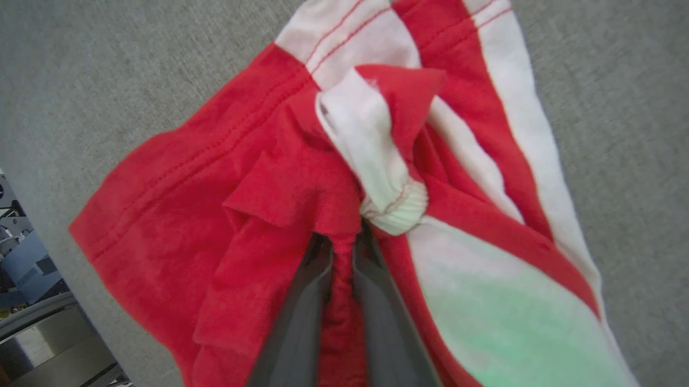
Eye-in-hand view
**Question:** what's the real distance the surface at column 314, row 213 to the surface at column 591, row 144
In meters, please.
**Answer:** Best guess: 0.104 m.

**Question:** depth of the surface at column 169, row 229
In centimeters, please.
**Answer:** The depth is 10.4 cm.

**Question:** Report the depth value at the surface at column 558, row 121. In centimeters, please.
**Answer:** Somewhere near 9.4 cm.

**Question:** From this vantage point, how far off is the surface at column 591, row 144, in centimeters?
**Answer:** The surface at column 591, row 144 sits about 9.4 cm away.

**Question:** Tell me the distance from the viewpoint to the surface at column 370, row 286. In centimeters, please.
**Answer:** The surface at column 370, row 286 sits about 6.9 cm away.

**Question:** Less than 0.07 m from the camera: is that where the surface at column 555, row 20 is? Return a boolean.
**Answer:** False

